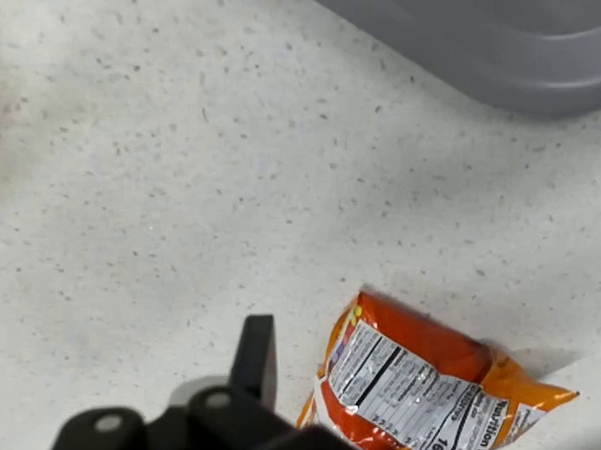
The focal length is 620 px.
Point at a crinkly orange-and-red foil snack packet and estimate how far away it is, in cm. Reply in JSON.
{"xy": [414, 391], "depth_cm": 28.6}
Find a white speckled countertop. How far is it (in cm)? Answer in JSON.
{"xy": [134, 221], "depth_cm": 27.4}
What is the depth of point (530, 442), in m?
0.365
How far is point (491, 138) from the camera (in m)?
0.233
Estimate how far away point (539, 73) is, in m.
0.201
